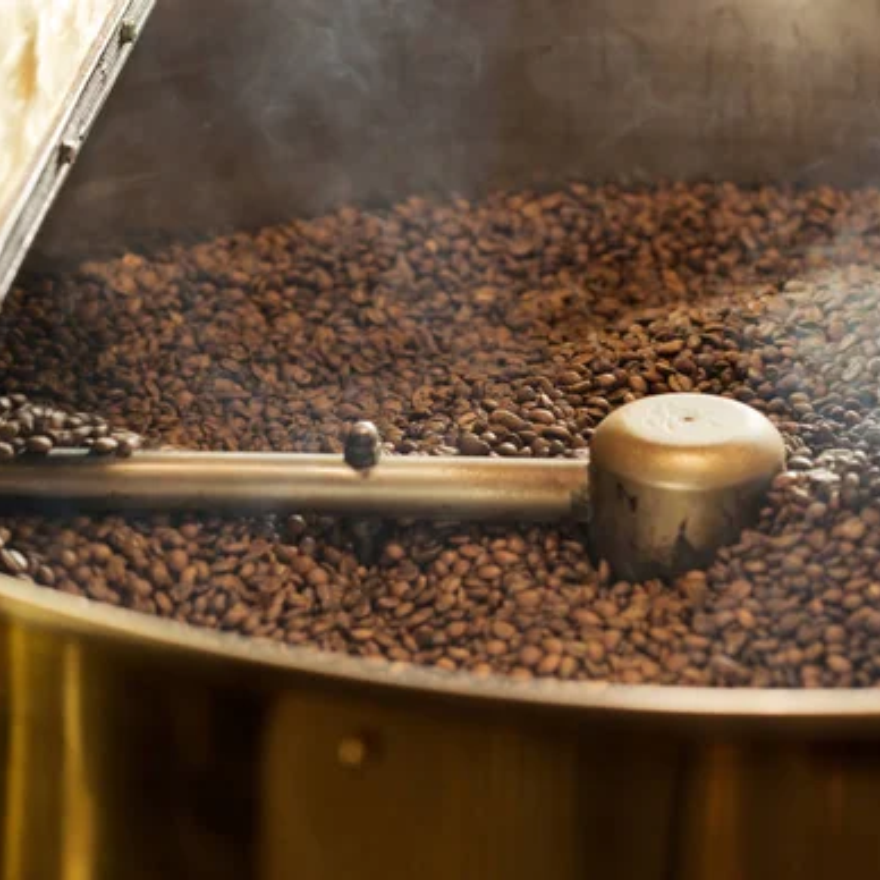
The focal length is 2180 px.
The depth of the metal cap at <677, 481> is 891 millimeters.
Looking through the camera, the surface at <35, 475> is about 947 millimeters away.
The Euclidean distance from the metal cap at <677, 481> to the surface at <35, 475> measures 282 millimeters.
From where the picture was taken, the surface at <373, 320> is about 1243 millimeters away.
The photo places the surface at <717, 645> at a depth of 856 millimeters.
distance from the surface at <60, 26> to the surface at <373, 320> is roughly 349 millimeters
The camera sees the surface at <60, 26> at a depth of 927 millimeters.
